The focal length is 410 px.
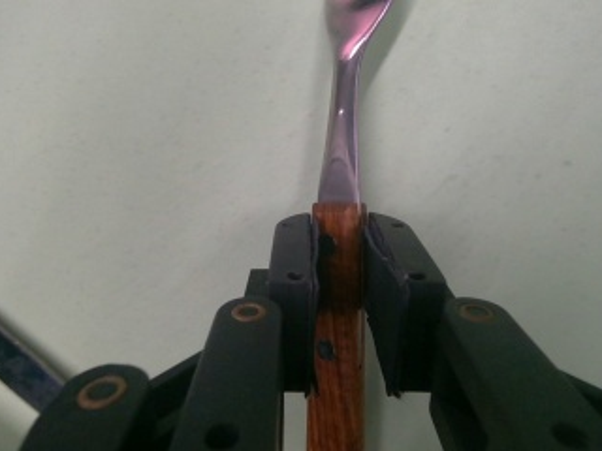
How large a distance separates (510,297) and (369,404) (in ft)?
0.164

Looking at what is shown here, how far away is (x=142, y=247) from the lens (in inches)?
5.03

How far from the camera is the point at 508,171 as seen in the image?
0.370 ft

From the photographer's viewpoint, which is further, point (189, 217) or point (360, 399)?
point (189, 217)

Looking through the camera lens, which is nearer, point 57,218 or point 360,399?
point 360,399

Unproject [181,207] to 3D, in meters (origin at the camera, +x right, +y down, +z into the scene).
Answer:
(-0.037, -0.006, 0.126)

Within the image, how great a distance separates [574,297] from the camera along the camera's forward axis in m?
0.111

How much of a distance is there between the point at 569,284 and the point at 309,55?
3.83 inches

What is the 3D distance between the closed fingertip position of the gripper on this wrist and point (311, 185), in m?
0.021

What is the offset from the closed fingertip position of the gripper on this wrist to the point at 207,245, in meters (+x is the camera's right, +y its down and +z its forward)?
(-0.037, -0.002, 0.011)

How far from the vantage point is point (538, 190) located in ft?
0.367

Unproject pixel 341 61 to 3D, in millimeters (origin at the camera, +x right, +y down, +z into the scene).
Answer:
(11, -45, 111)

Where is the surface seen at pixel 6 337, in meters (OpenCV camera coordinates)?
(-0.098, 0.037, 0.133)

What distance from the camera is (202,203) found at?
125mm

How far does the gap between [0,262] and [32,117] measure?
1.95 inches

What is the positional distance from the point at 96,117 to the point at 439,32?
0.351ft

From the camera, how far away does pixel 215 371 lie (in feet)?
0.186

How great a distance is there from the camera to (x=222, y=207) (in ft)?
0.407

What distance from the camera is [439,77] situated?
0.377 feet

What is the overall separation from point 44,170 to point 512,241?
0.478 feet

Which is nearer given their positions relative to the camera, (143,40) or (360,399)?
(360,399)

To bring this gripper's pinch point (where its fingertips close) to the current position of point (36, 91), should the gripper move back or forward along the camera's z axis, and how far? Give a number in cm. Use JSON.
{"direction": "forward", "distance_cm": 1.8}

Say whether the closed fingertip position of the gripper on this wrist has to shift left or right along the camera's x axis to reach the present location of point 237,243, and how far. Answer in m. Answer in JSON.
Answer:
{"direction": "left", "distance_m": 0.028}

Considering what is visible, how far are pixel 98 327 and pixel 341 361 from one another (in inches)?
3.27

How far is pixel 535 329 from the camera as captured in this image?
11.3 cm
